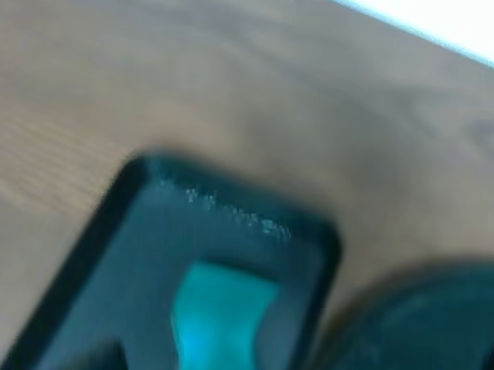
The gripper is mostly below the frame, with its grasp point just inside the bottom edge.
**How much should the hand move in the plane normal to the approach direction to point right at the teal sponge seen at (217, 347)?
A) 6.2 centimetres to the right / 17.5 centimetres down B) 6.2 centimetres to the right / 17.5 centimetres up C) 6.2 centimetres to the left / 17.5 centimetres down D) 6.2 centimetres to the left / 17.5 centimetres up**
C

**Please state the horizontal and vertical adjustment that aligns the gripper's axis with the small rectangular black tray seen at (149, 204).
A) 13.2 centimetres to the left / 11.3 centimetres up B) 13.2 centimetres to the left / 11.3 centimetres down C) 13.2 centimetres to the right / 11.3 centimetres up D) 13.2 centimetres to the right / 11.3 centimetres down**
B

